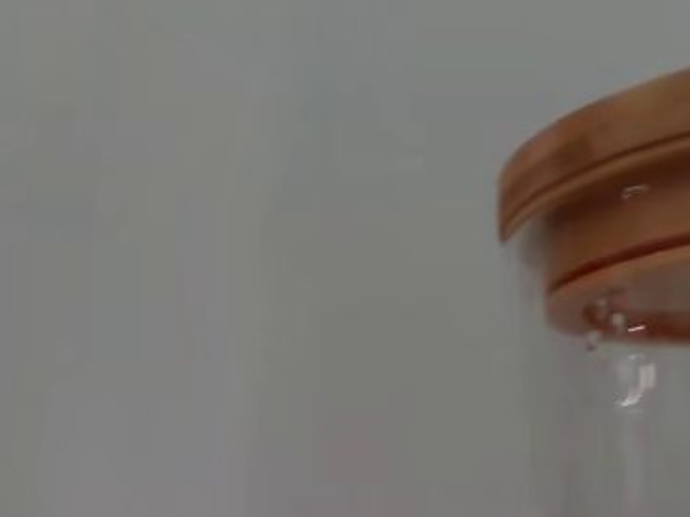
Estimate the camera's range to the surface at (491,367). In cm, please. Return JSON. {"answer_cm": 35.8}
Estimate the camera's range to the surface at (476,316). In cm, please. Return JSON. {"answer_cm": 36.1}
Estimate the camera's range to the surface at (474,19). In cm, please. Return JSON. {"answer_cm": 37.8}
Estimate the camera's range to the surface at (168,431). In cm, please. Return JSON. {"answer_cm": 37.6}
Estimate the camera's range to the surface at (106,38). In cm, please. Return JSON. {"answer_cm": 40.3}
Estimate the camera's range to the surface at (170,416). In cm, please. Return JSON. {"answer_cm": 37.7}
